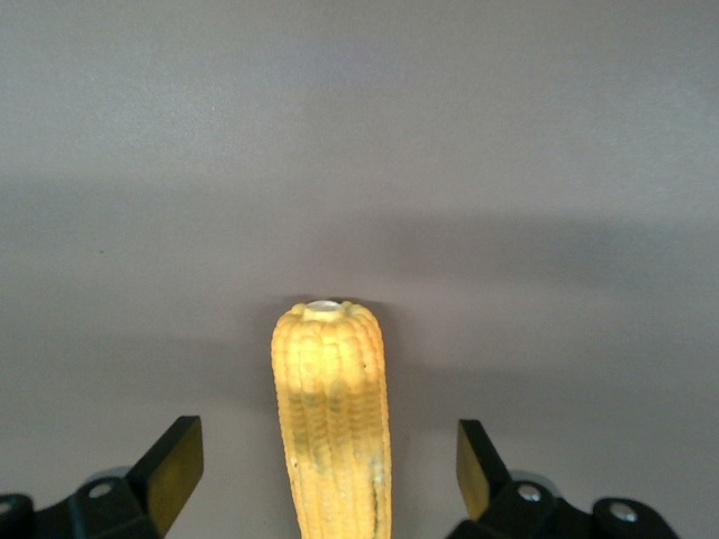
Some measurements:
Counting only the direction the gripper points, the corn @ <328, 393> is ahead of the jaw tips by 0.5 in.
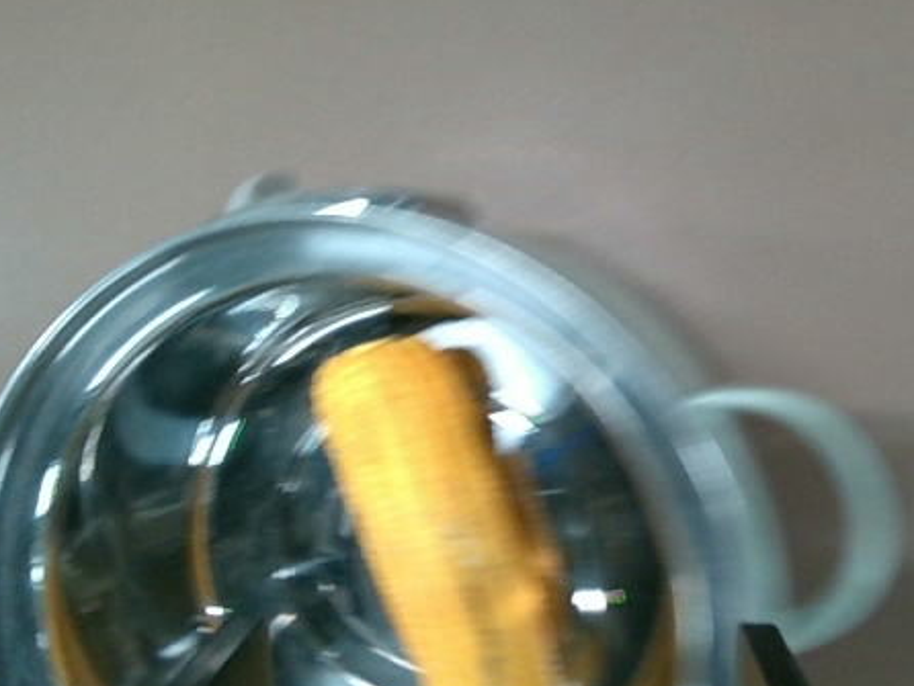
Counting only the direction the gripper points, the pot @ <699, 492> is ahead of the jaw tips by 1.4 in.
